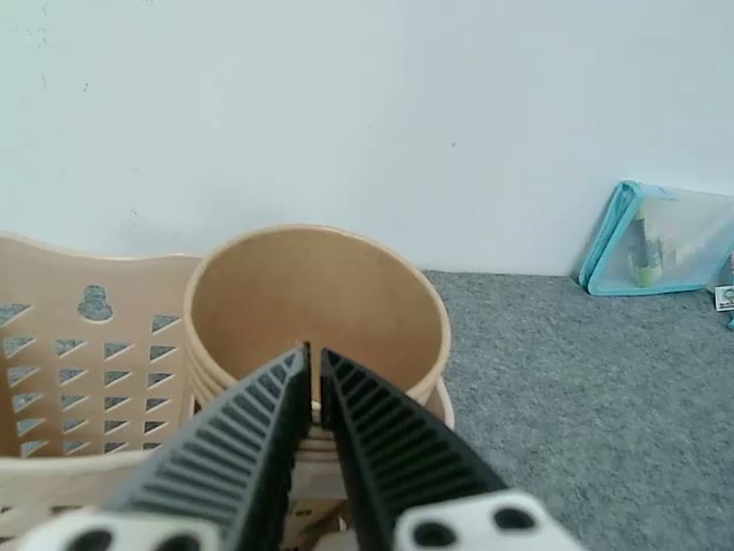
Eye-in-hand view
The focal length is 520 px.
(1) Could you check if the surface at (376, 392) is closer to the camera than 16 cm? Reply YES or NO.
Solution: YES.
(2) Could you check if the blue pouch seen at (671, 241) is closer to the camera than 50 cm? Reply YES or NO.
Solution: NO.
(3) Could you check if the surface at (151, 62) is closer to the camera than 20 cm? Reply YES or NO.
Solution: NO.
